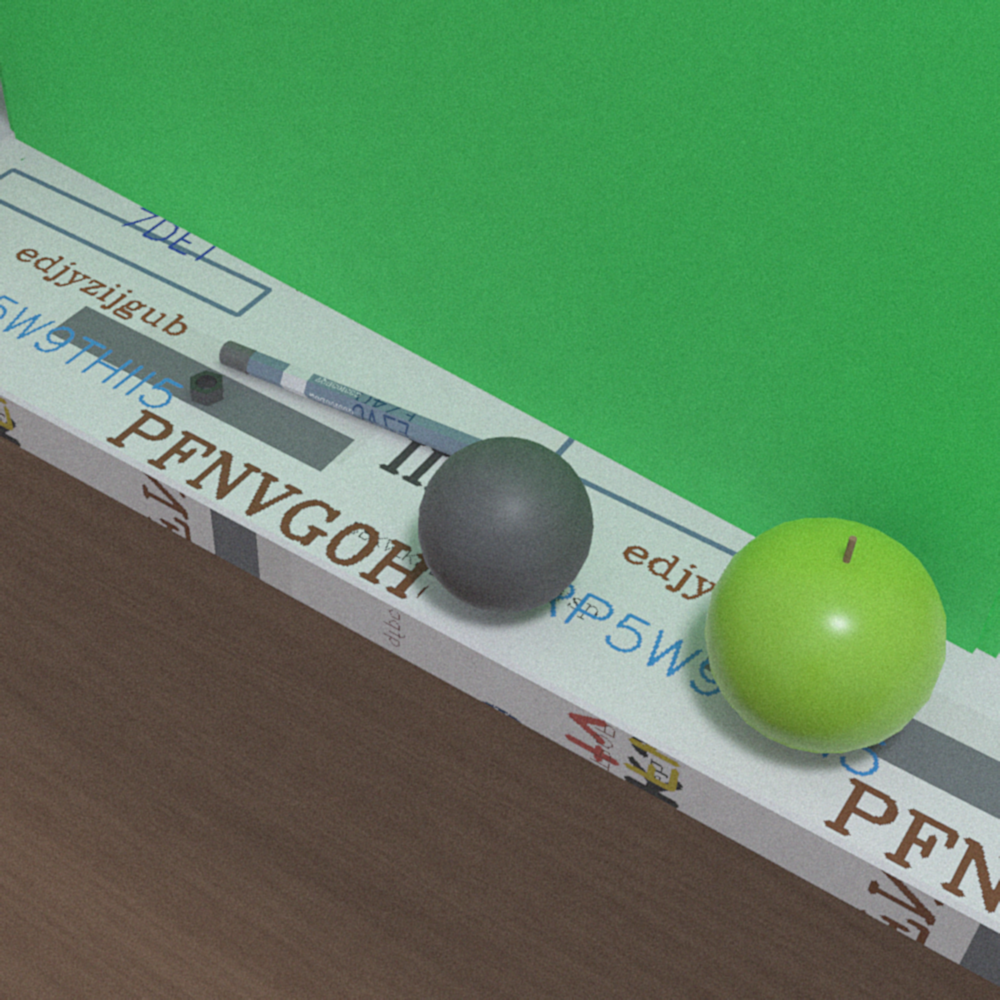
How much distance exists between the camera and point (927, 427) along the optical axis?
0.523m

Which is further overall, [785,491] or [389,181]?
[389,181]

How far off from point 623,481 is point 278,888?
0.713m

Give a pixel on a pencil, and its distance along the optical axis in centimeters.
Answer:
[344,398], 63.3 centimeters

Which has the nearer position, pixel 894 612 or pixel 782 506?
pixel 894 612

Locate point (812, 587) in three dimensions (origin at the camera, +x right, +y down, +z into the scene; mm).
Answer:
(96, 27, 493)

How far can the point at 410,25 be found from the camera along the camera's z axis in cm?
56.4

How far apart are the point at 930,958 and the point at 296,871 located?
1.602 ft

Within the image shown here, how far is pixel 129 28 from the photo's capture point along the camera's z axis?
663 mm

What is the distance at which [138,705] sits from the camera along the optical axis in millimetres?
1341

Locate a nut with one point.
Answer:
(206, 382)

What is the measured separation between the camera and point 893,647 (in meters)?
0.489

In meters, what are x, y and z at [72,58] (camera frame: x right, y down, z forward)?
(-0.187, -0.193, 0.699)

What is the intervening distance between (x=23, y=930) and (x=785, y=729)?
0.856 m

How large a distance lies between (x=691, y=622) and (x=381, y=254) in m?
0.198

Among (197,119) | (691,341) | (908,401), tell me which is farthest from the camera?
(197,119)

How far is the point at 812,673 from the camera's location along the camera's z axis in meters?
0.489

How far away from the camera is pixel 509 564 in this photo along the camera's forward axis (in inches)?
20.90

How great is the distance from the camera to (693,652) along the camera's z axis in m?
0.562
